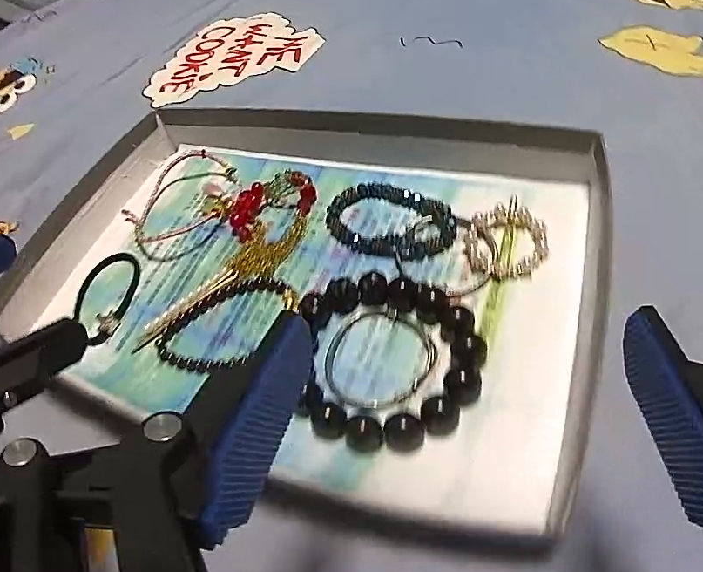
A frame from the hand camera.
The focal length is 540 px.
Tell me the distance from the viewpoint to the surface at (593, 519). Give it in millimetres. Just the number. 160
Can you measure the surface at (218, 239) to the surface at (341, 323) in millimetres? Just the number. 98
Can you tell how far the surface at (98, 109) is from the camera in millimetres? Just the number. 429
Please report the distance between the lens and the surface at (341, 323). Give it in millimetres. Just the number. 242
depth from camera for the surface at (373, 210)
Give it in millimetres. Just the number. 284
